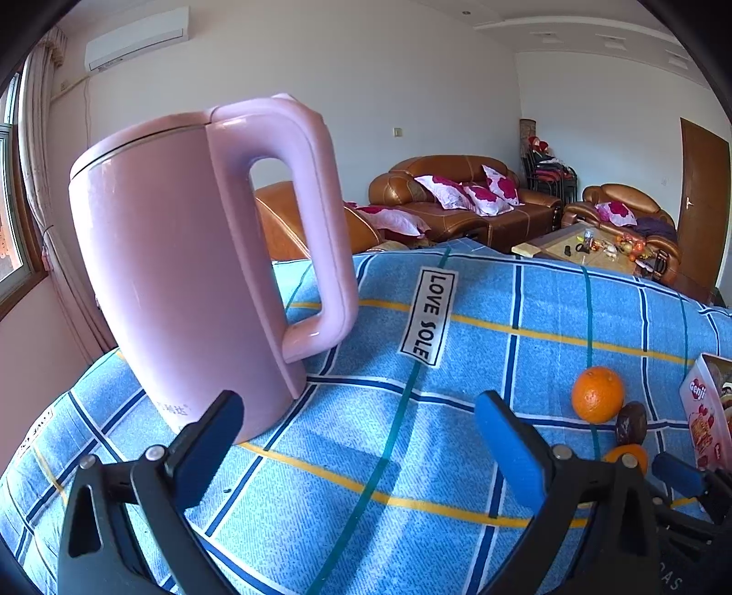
Compute the depth of the pink kettle at pixel (x=191, y=275) in camera coordinates. I need it in inches. Use a full sentence. -> The camera is separated from the pink kettle at pixel (x=191, y=275) by 5in.
For this image, determine the depth of point (x=368, y=523). I need it in inches. Tell me briefly. -> From the viewpoint of this photo, point (x=368, y=523) is 5in away.
distance camera point (x=277, y=249)
I need it in inches. Use a full sentence. -> The distance from the camera to point (x=277, y=249) comes out to 39in.
Along the viewing direction, how far away is point (x=525, y=110), in inches? Use a full sentence. -> Seen from the camera, point (x=525, y=110) lies at a depth of 112in.
Give me the depth of point (x=219, y=99). I need it in inches. Tell me briefly. -> Point (x=219, y=99) is at a depth of 53in.
Depth estimate for point (x=218, y=332), please. I need it in inches. Tell me briefly. -> The range from the camera to point (x=218, y=332) is 6in.
Report the depth value at point (x=196, y=154). I need it in inches. Tell me briefly. -> From the lens, point (x=196, y=154) is about 4in away.
